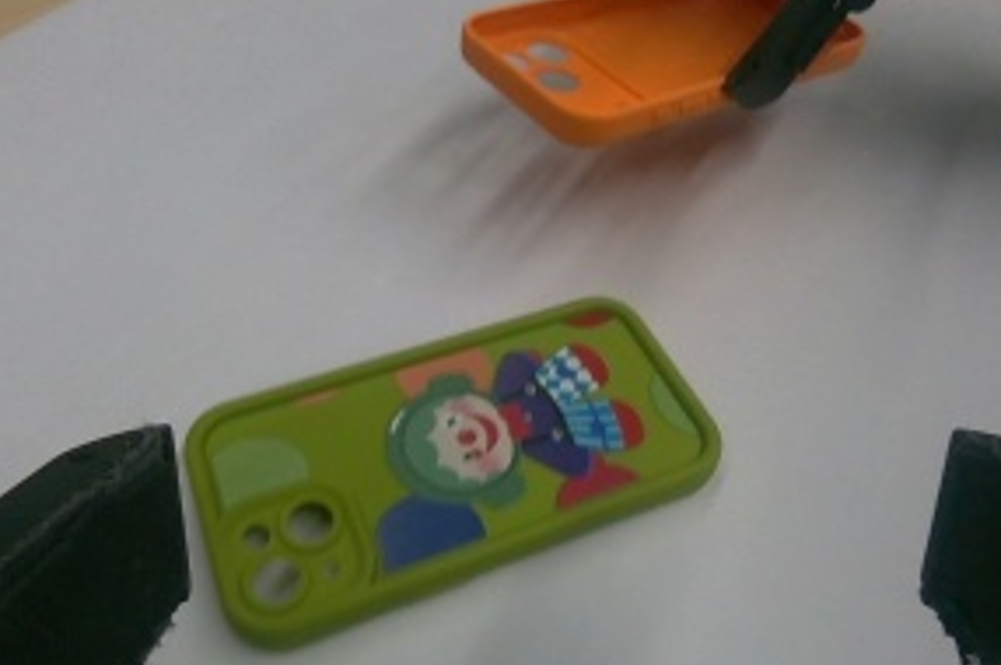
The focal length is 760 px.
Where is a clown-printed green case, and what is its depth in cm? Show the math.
Pixel: (386, 477)
Edge pixels: (208, 544), (673, 369)
Size in pixels = √((673 - 208)² + (544 - 369)²) = 497 px
Physical size ≈ 14.9 cm
Depth = focal length × physical size / size in pixels = 760 × 14.9 / 497 = 22.8 cm
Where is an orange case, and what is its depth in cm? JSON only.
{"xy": [614, 57], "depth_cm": 27.9}
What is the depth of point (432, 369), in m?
0.241
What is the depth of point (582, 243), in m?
0.296
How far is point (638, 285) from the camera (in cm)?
28.6
